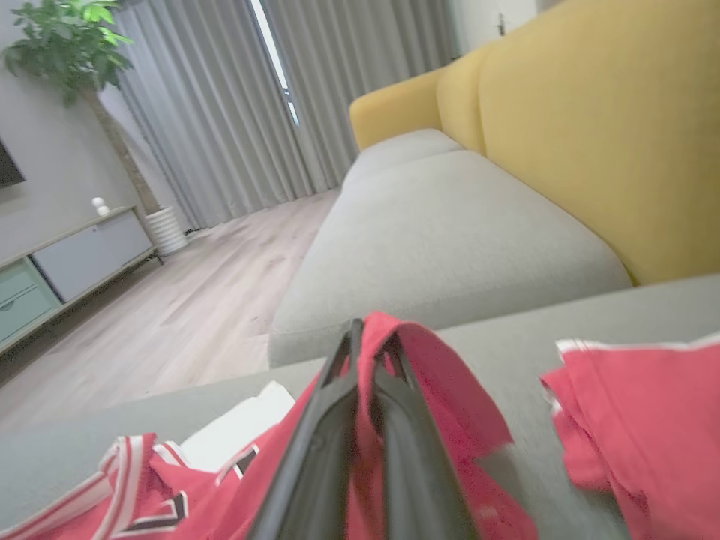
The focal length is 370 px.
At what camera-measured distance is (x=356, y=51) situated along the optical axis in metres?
3.214

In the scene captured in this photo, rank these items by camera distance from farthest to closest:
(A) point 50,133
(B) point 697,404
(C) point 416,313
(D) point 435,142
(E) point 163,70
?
(E) point 163,70 > (A) point 50,133 > (D) point 435,142 > (C) point 416,313 > (B) point 697,404

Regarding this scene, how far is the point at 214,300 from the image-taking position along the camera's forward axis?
1.821 metres

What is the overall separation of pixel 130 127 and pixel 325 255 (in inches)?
143.52

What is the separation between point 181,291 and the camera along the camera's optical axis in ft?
7.015

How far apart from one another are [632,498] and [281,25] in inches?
148.81

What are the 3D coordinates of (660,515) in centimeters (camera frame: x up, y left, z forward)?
(-10.0, -12.3, 13.7)

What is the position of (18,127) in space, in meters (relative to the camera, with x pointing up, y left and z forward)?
(0.938, 2.245, 2.425)

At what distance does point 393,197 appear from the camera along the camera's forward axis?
3.253 ft

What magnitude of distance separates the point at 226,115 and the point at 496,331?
12.215 ft

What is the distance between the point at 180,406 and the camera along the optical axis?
40.7 centimetres

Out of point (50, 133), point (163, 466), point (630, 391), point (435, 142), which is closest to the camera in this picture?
point (630, 391)

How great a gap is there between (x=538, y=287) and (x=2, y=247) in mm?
2866

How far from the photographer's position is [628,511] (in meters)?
0.155

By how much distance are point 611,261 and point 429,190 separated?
506mm

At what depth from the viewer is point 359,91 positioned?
10.915 ft

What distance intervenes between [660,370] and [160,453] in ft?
1.186

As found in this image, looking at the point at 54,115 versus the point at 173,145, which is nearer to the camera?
the point at 54,115

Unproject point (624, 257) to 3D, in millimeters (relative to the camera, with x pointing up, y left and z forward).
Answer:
(18, -384, 530)

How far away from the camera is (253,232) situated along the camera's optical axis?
2.950 m

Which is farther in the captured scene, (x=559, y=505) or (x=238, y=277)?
(x=238, y=277)

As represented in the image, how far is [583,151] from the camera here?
615 millimetres
